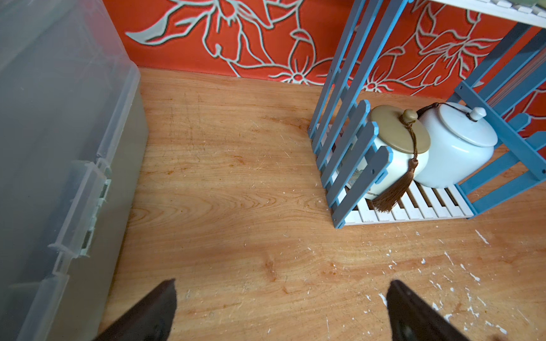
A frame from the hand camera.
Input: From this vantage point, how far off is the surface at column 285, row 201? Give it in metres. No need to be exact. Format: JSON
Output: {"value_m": 0.35}
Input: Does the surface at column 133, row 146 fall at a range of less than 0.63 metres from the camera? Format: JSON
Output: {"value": true}
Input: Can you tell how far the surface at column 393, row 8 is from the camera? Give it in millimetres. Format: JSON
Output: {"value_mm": 209}
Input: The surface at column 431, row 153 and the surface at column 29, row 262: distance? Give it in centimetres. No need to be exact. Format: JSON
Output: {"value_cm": 48}
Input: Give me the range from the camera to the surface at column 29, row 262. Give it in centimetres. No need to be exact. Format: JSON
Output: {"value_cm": 15}
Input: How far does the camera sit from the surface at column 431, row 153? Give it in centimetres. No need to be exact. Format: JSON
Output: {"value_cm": 35}
